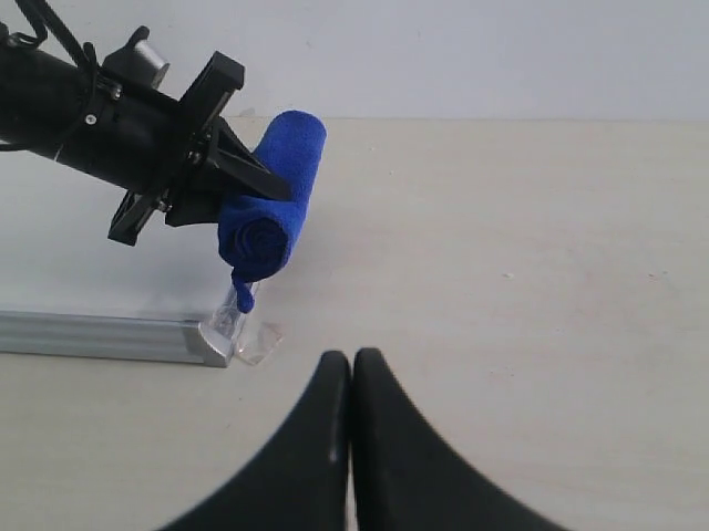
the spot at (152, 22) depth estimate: 64.2 centimeters
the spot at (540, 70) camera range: 61.7 centimeters
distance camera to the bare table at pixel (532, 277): 42.7 centimeters
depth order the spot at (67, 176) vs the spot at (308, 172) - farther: the spot at (67, 176)
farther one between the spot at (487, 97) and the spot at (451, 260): the spot at (487, 97)
